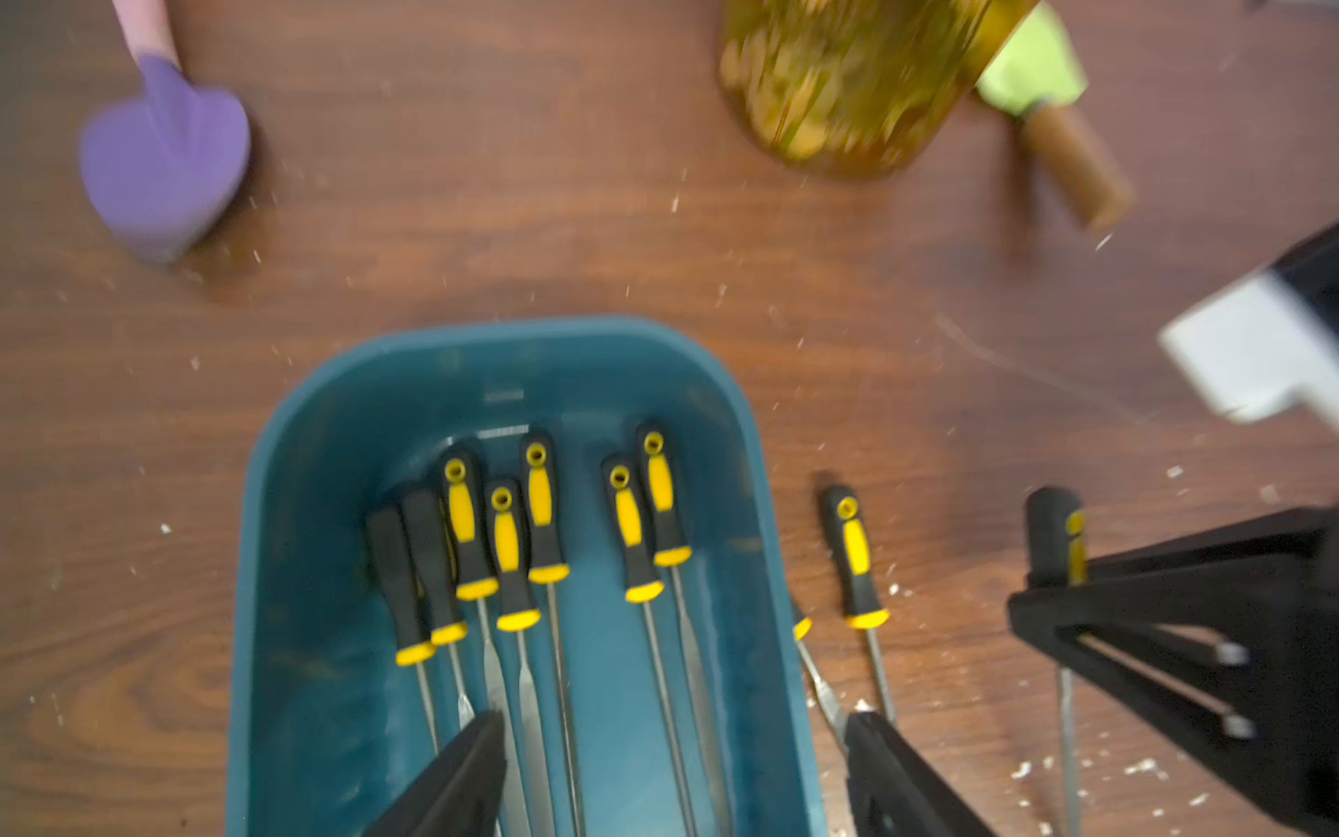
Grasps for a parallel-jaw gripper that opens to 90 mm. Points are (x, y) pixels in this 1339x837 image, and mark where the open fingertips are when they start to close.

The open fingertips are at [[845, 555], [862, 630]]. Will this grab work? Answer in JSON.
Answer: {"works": false, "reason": "too_narrow"}

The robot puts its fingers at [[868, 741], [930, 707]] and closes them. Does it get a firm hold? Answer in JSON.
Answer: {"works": false, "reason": "slips"}

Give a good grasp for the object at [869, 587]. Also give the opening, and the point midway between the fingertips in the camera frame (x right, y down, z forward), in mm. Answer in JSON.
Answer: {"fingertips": [[820, 610], [893, 589]], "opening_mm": 38, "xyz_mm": [88, 64, 221]}

